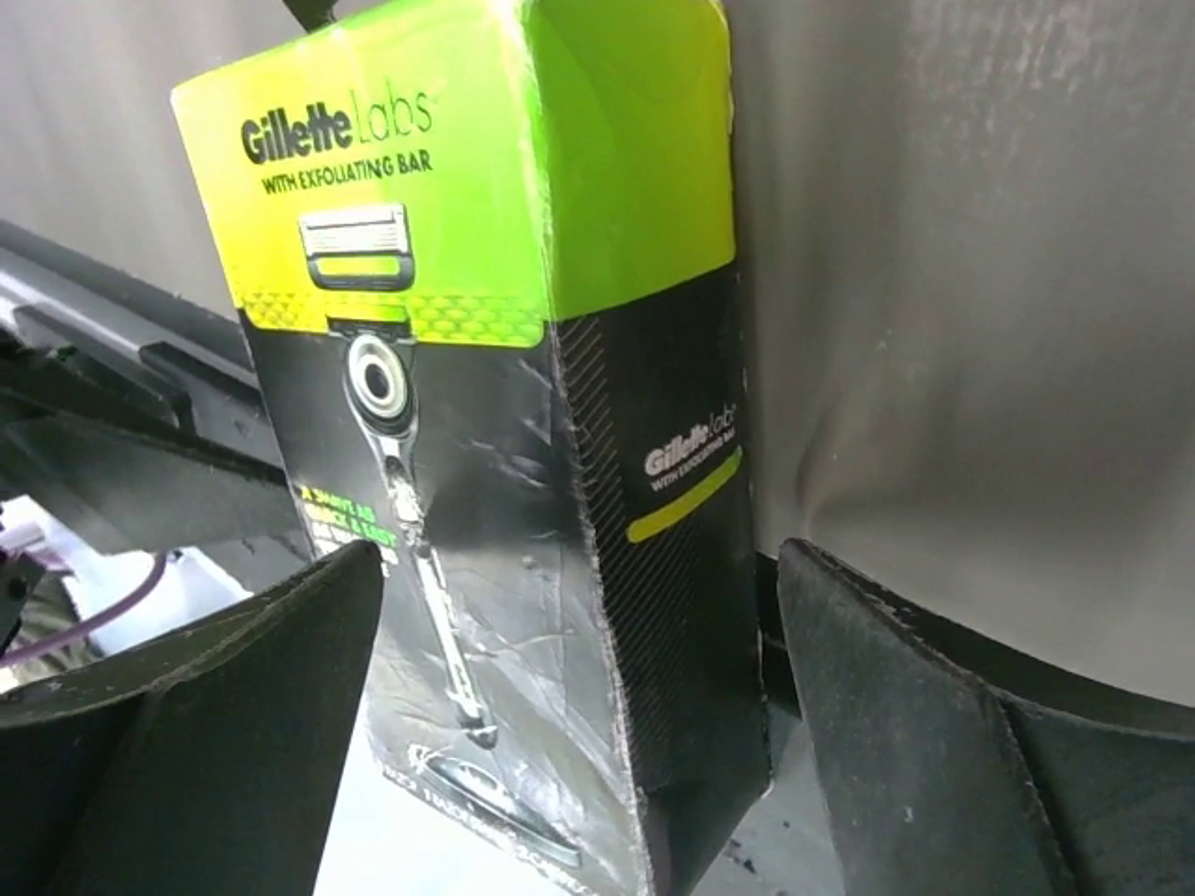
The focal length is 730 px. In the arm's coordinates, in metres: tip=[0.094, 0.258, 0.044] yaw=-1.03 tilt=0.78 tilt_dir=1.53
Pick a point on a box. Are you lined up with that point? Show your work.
Box: at (467, 196)
Where the gripper would land, going straight down: (579, 553)
Offset right in the image ≈ -0.006 m
Offset up in the image ≈ 0.070 m
Image right, in the arm's axes = (cos(yaw), sin(yaw)) = (cos(-1.03), sin(-1.03)) = (0.515, -0.857)
Image up, in the arm's axes = (-sin(yaw), cos(yaw)) = (0.857, 0.515)
Move = offset right × image right + offset up × image up = -0.006 × (0.515, -0.857) + 0.070 × (0.857, 0.515) = (0.057, 0.041) m
Target = tip + move = (0.094, 0.258) + (0.057, 0.041) = (0.151, 0.299) m
Distance to move = √(0.057² + 0.041²) = 0.070 m
Lined up (within 0.02 m)? 0.070 ≥ 0.02, so no
